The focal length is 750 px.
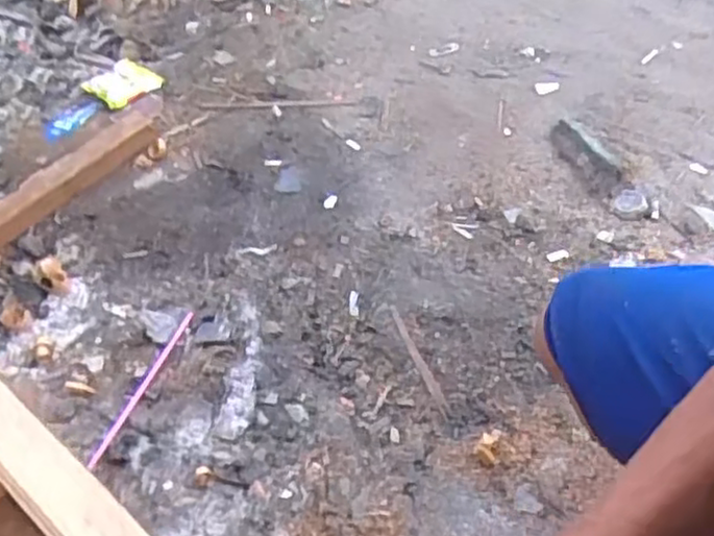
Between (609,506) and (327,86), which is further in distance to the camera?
(327,86)

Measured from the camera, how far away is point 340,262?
1.074 m

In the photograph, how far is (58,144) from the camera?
1292mm

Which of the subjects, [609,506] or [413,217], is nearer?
[609,506]

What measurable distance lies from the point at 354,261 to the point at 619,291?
532 mm

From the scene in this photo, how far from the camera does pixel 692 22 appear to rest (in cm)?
131.4

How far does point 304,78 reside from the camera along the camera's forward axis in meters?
1.364

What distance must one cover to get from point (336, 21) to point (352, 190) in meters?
0.475

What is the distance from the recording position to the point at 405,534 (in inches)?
31.67

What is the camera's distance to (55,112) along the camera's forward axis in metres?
1.350

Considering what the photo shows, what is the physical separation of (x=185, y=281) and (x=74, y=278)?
0.157 meters

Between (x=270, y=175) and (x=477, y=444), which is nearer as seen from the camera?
(x=477, y=444)

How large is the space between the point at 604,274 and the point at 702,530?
0.926 feet

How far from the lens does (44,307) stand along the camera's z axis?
1.103 m

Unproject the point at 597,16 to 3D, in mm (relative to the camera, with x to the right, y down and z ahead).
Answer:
(455, -475, 1349)

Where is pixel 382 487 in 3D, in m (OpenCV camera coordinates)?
(0.031, 0.242, 0.837)

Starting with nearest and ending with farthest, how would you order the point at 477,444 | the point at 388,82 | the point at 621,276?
1. the point at 621,276
2. the point at 477,444
3. the point at 388,82

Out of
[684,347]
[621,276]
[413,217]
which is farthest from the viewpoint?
[413,217]

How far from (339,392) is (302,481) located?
0.121 meters

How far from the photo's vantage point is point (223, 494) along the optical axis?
881mm

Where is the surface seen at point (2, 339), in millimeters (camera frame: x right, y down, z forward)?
(-470, 94, 1079)

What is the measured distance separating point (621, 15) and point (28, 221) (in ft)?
3.509

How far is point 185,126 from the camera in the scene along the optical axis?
1.321 metres
